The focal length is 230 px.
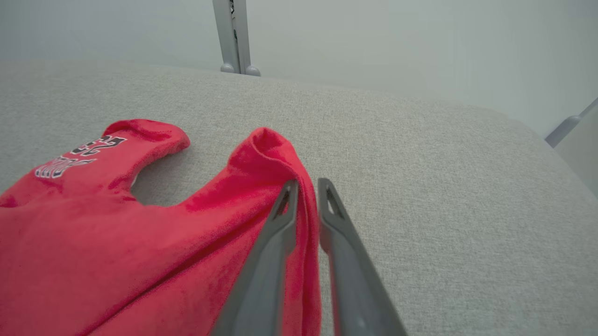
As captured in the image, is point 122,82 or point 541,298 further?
point 122,82

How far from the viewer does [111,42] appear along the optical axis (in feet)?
2.004

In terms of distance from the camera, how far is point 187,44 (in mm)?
595

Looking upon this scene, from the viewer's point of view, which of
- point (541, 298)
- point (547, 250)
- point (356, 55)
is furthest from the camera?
point (356, 55)

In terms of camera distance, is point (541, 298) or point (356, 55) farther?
point (356, 55)

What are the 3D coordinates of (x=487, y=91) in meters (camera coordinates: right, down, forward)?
(0.500, -0.203, 0.594)

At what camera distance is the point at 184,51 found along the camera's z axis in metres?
0.610

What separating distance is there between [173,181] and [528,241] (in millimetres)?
306

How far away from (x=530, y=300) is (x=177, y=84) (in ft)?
1.362

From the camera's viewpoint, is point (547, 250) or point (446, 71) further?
point (446, 71)

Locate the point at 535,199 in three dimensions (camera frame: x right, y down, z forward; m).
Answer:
(0.237, 0.031, 0.222)

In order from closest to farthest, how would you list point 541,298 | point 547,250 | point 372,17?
point 541,298 → point 547,250 → point 372,17

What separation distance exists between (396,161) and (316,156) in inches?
3.26

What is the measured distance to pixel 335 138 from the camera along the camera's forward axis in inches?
9.81

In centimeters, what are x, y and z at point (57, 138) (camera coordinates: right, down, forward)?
(-23.7, -2.9, 21.6)

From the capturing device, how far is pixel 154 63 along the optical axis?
64.3 cm

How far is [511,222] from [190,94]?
0.364 meters

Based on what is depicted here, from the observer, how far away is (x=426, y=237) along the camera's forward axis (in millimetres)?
181

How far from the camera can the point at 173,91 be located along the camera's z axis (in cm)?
28.7

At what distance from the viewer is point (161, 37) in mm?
588

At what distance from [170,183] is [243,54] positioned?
20.46 inches

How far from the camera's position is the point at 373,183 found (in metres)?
0.212

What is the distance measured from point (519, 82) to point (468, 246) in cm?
64.3
